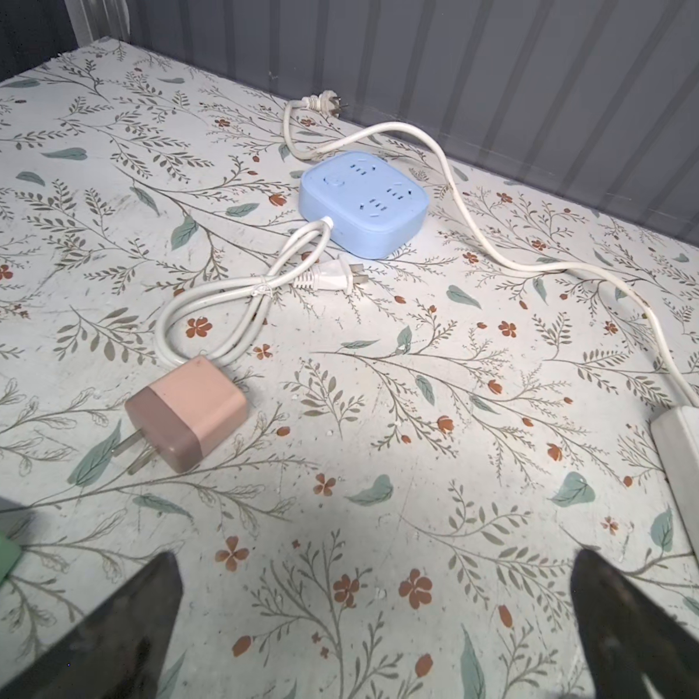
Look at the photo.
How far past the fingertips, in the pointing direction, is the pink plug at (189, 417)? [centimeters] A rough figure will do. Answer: Still 10 cm.
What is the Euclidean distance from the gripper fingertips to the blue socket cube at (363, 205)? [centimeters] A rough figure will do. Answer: About 29 cm.
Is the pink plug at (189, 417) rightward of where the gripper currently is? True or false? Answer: false
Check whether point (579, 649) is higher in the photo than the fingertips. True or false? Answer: False.
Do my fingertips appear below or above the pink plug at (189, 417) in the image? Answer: The fingertips appear below the pink plug at (189, 417) in the image.
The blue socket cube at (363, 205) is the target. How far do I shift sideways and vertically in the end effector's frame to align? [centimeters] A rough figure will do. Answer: You'd move 1 cm to the left and 4 cm up.
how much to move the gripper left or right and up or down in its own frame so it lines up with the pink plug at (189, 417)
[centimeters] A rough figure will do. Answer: The sideways and vertical offset from the gripper's axis to the pink plug at (189, 417) is 9 cm to the left and 3 cm down.
